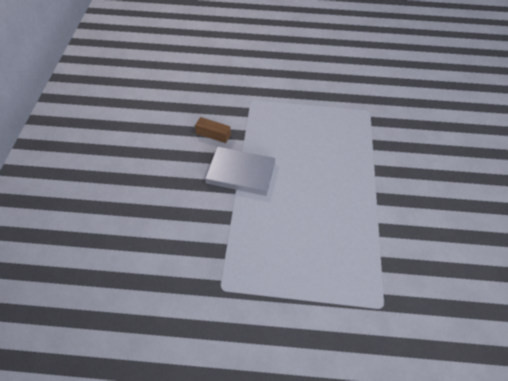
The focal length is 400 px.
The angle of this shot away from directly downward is 34 deg.
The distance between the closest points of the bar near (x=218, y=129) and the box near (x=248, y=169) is 2.2 centimetres.
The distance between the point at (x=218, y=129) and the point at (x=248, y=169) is 9.9 centimetres.
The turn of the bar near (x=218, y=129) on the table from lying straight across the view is 22 deg.
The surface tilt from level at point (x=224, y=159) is 0 deg.
